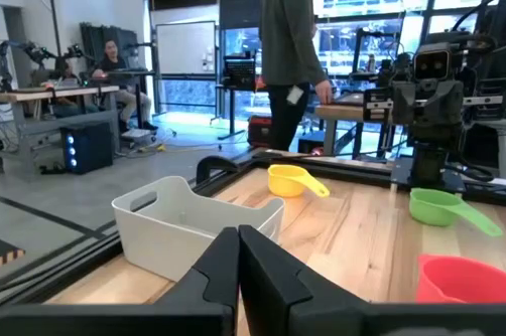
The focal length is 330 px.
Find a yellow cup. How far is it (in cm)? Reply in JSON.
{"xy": [290, 179], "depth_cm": 62.3}
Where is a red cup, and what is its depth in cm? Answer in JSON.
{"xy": [459, 280], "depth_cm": 33.7}
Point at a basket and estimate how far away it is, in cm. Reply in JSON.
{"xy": [169, 229], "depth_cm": 36.1}
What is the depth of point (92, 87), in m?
3.623
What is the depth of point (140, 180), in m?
3.326
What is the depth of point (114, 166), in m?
3.795
